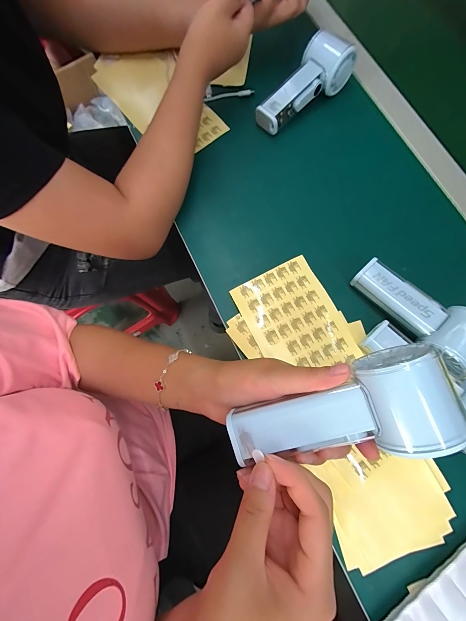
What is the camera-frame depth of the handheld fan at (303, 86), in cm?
39.1
